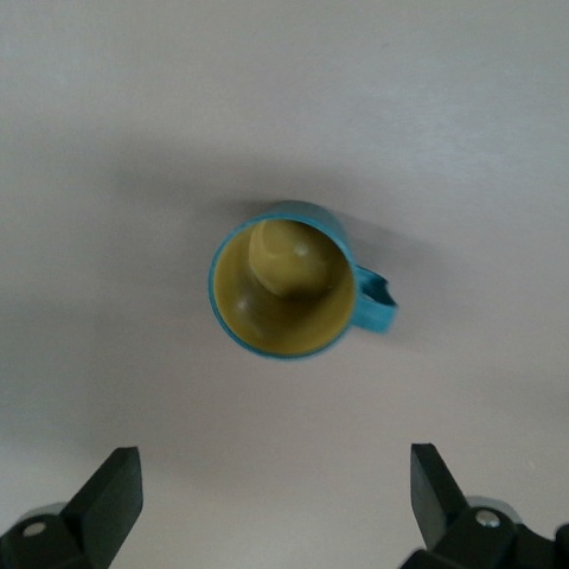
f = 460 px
Input: Suppose the handle at <376, 307> were carried across to the other side of the gripper. Would the gripper then be to the left of it, as the camera sees it?
[A] yes
[B] no
Output: B
Input: Is it wrong to say that the handle at <376, 307> sits left of the cup at <288, 287> from the camera's point of view?
[A] no
[B] yes
Output: B
